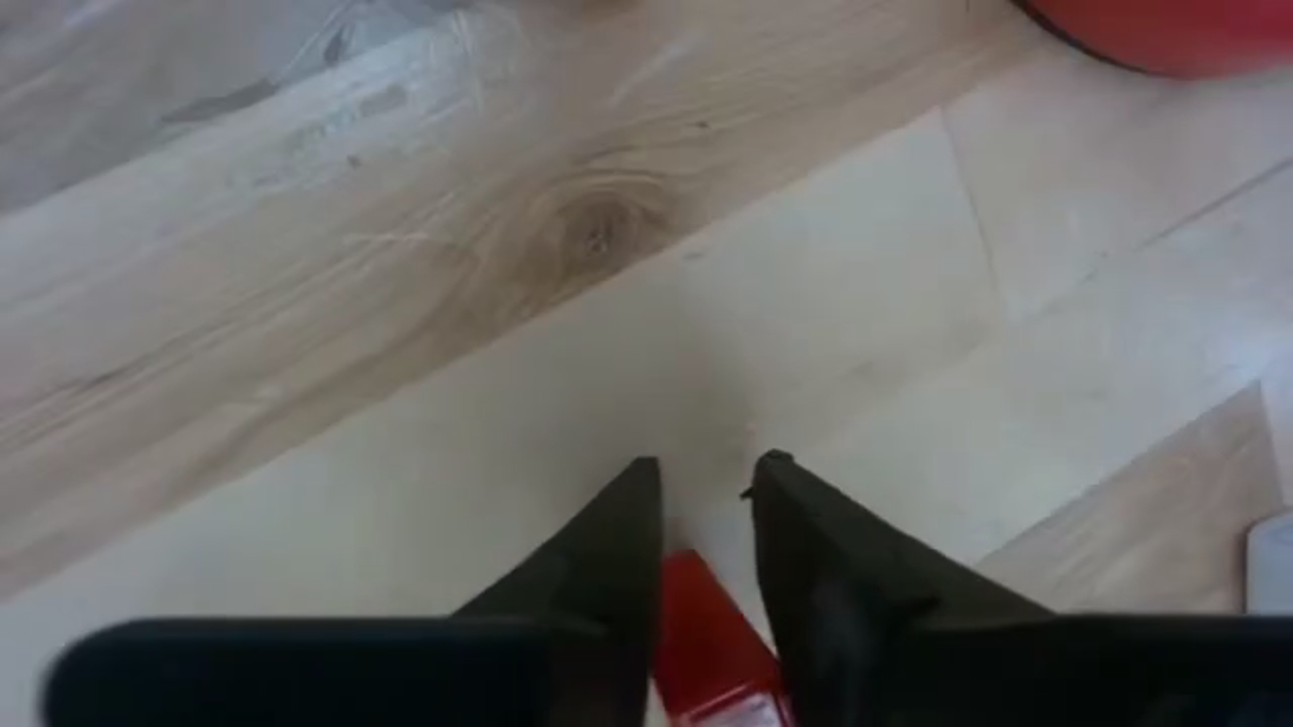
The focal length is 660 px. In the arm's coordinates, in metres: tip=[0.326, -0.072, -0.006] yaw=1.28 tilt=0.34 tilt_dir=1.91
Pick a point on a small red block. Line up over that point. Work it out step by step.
Small red block: pixel (712, 651)
Where the gripper would land: (695, 470)
Offset right in the image ≈ -0.006 m, ignoring height (the point only appears right of the landing spot because of the viewpoint)
Offset up in the image ≈ -0.019 m
Image right, in the arm's axes = (cos(yaw), sin(yaw)) = (cos(1.28), sin(1.28)) = (0.287, 0.958)
Image up, in the arm's axes = (-sin(yaw), cos(yaw)) = (-0.958, 0.287)
Move = offset right × image right + offset up × image up = -0.006 × (0.287, 0.958) + (-0.019) × (-0.958, 0.287) = (0.016, -0.011) m
Goal = tip + move = (0.326, -0.072) + (0.016, -0.011) = (0.342, -0.083) m
Length of the move = √(0.016² + (-0.011)²) = 0.019 m
Lined up before the move (within 0.02 m)? 0.019 < 0.02, so yes
